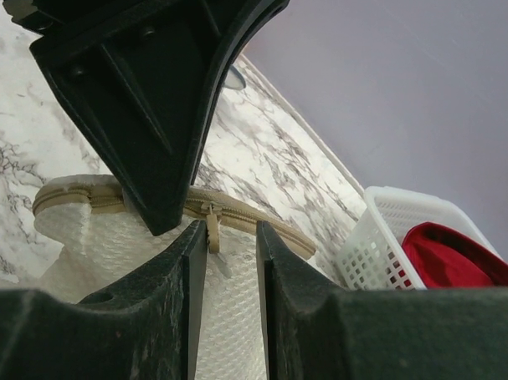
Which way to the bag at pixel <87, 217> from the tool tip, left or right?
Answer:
left
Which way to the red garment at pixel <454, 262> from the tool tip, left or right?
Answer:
right
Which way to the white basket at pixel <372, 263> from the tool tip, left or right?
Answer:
right
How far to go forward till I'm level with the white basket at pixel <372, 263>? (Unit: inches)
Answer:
4.1 in
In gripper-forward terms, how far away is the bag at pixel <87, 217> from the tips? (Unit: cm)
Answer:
1.0 cm
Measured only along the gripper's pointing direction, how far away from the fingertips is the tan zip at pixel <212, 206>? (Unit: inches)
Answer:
0.6 in
